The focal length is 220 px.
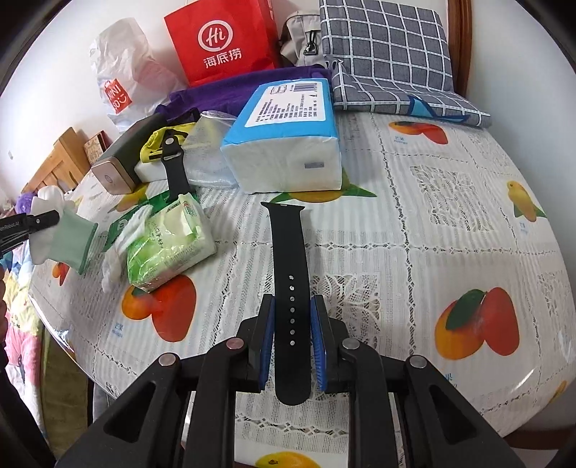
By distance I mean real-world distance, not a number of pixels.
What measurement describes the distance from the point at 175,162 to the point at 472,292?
291 mm

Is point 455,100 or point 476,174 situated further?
point 455,100

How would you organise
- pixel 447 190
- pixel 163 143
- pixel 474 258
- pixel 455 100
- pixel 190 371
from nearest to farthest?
1. pixel 190 371
2. pixel 474 258
3. pixel 447 190
4. pixel 163 143
5. pixel 455 100

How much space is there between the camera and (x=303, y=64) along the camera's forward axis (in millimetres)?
362

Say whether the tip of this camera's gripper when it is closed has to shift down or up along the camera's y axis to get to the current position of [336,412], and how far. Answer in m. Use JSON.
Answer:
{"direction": "down", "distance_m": 0.057}

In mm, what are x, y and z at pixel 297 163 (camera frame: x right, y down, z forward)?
(3, -61, 161)

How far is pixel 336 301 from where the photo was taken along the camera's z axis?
0.433 feet

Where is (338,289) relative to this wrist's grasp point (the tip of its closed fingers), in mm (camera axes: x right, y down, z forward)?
(28, -8, 7)

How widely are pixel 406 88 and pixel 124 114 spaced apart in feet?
2.178

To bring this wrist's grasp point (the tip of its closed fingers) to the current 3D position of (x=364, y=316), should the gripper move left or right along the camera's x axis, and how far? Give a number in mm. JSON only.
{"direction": "right", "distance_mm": 42}

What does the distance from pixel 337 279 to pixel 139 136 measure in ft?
1.025

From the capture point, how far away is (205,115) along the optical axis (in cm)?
22.8

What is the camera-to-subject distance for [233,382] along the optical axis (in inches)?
2.33

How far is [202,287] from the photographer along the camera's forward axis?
150 mm

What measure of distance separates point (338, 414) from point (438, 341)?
0.243 ft

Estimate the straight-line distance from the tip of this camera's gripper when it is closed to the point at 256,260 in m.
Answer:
0.046

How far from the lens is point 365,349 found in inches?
2.75

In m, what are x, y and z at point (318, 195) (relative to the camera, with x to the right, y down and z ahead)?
(0.021, -0.041, 0.181)

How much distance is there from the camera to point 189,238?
0.144 m

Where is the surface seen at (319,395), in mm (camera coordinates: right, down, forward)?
(15, 84, 103)

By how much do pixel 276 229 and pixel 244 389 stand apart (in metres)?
0.105

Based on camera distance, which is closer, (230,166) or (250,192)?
(230,166)

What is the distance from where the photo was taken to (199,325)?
13.5cm

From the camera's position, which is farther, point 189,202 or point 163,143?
point 163,143

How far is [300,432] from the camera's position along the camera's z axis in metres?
0.091

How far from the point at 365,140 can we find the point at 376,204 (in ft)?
0.332

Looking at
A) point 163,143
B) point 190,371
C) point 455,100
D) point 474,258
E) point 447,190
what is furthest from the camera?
point 455,100
